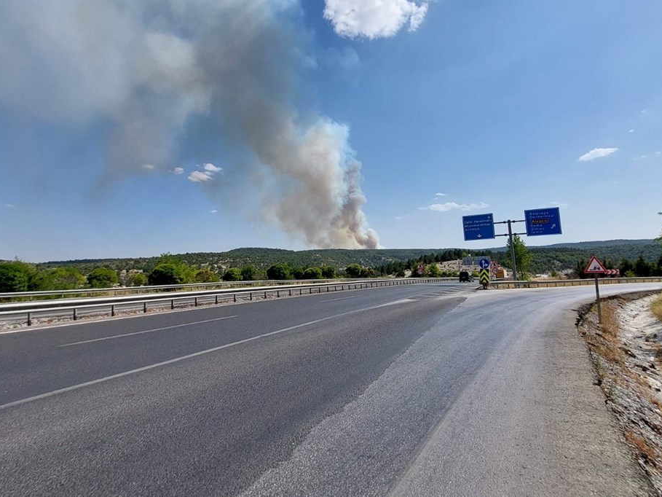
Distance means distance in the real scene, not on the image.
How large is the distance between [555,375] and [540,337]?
12.5 feet

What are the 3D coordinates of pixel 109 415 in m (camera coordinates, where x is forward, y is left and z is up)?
(4.39, 2.62, -2.00)

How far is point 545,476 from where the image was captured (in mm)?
2933

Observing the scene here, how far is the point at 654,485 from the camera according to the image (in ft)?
9.25

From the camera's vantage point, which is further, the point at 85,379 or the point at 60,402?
the point at 85,379

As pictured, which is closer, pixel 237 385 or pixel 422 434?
pixel 422 434

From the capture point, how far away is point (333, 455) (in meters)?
3.32

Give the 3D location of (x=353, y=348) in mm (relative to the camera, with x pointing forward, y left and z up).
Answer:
(7788, -522, -2221)

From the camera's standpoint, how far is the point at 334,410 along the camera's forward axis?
14.4ft

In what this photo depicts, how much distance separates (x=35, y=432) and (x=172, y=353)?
12.2 feet

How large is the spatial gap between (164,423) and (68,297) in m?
25.4

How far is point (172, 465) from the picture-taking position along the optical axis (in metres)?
3.20

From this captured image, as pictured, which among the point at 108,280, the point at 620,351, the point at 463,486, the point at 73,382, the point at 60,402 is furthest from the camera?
the point at 108,280

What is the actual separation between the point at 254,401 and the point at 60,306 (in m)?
13.7

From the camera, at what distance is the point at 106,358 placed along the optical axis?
734 cm

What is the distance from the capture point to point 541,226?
30.9 metres

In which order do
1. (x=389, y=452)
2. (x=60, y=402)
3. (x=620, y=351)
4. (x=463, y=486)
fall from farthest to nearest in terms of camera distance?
(x=620, y=351) > (x=60, y=402) > (x=389, y=452) > (x=463, y=486)

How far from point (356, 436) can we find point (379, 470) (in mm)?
665

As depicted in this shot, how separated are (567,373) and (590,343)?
3803 mm

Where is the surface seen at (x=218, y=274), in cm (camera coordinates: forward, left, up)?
(6791, 2080, -497)

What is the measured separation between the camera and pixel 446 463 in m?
3.17

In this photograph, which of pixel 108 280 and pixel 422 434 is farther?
pixel 108 280

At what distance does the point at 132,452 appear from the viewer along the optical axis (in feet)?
11.4
